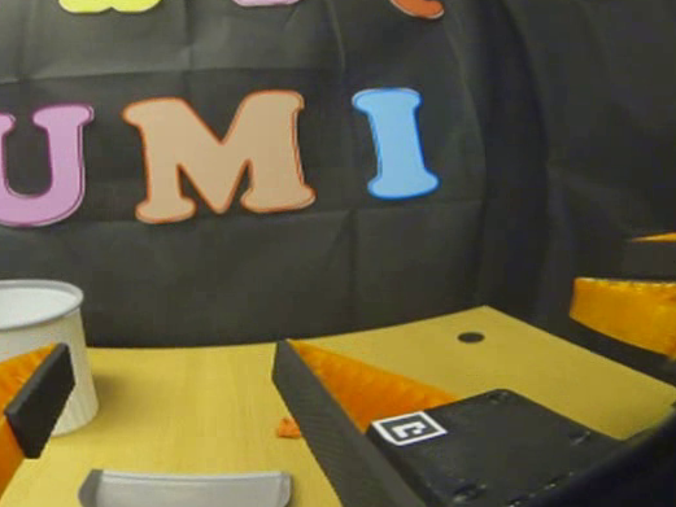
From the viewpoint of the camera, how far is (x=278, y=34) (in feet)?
2.186

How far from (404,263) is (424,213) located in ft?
0.392

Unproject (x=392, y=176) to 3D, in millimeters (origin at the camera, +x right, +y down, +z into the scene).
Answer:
(111, -160, 788)

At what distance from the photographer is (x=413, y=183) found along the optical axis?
807 mm

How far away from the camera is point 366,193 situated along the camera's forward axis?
0.772m

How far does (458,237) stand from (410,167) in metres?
0.208

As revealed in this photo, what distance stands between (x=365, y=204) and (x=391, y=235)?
0.296 ft

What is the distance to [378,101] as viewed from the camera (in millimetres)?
753

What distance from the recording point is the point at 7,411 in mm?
72

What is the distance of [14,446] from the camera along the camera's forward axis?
7.2 centimetres

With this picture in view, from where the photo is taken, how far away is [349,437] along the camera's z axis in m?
0.091

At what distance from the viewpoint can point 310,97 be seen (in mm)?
703

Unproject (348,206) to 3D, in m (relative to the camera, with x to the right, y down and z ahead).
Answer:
(0.020, -0.096, 0.763)

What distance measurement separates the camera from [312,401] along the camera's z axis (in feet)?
0.392

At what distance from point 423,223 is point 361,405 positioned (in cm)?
74.7

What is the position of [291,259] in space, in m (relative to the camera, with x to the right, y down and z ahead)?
(-0.084, 0.013, 0.748)
